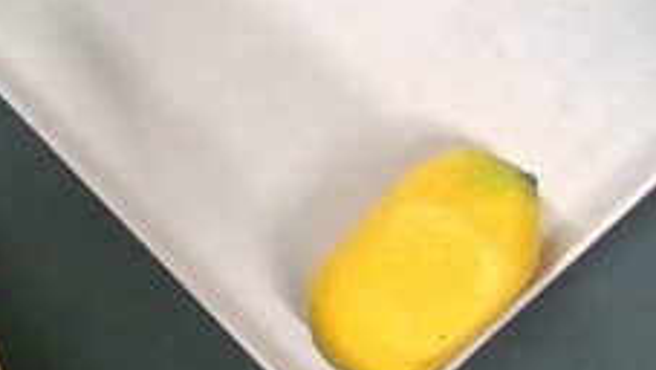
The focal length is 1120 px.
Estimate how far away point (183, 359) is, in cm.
38.9
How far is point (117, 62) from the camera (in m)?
0.377
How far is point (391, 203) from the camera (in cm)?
32.9
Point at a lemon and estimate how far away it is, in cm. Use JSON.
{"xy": [440, 258], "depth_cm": 31.8}
